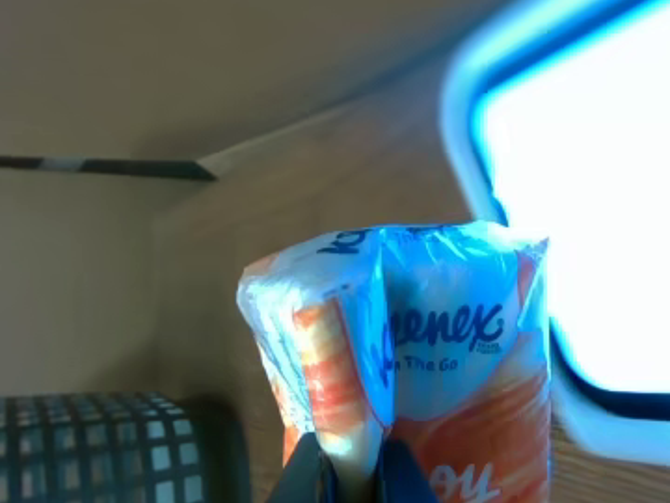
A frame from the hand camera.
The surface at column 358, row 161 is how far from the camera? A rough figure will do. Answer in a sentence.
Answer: The surface at column 358, row 161 appears at a camera distance of 36 cm.
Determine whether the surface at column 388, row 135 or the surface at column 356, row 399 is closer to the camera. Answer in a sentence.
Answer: Weighing the surface at column 388, row 135 against the surface at column 356, row 399 for camera distance, the nearer is the surface at column 356, row 399.
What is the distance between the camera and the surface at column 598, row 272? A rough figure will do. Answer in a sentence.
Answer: From the lens, the surface at column 598, row 272 is about 13 cm away.
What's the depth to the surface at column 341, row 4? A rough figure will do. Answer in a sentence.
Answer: As far as I can tell, the surface at column 341, row 4 is 26 cm from the camera.
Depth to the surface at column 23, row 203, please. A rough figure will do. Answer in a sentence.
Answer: From the lens, the surface at column 23, row 203 is about 82 cm away.
